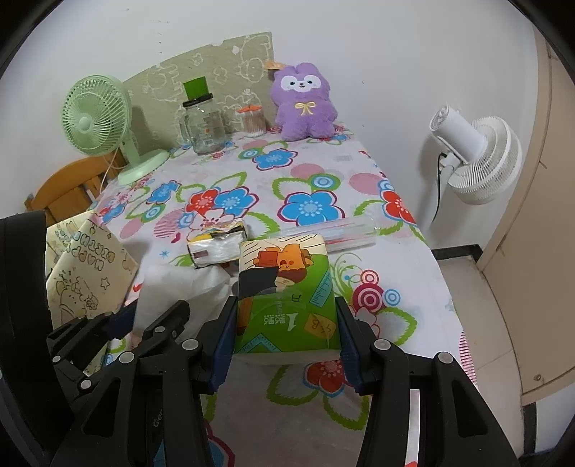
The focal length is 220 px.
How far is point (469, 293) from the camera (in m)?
0.85
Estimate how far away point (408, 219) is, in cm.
24.0
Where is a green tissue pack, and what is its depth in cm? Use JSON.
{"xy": [288, 298], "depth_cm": 10.6}
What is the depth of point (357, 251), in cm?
21.6
